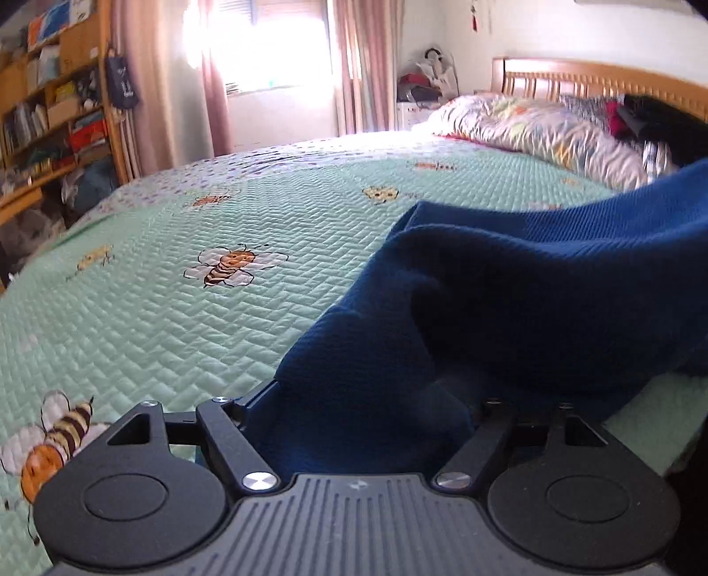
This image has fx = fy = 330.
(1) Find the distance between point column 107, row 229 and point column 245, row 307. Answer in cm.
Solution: Looks like 60.9 cm.
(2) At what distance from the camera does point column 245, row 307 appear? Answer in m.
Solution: Estimated at 0.309 m.
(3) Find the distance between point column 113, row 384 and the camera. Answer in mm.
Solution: Looks like 223 mm.
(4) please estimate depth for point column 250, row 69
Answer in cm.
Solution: About 187.9 cm from the camera.
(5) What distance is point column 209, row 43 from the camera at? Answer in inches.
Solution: Roughly 60.4 in from the viewpoint.
